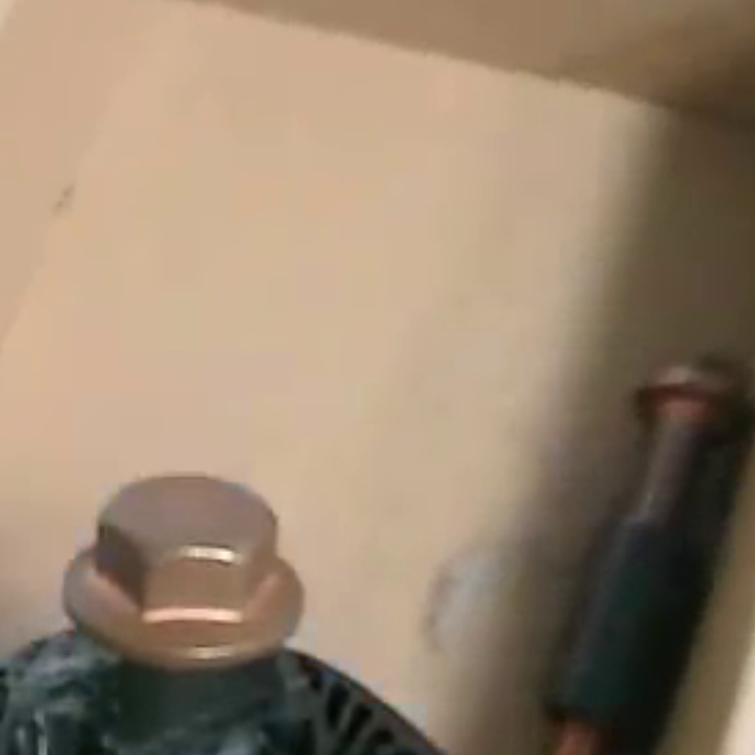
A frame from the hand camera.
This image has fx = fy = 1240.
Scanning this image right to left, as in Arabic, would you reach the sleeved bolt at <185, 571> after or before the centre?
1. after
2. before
1. after
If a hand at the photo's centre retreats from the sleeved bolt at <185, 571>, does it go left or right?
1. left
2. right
2. right
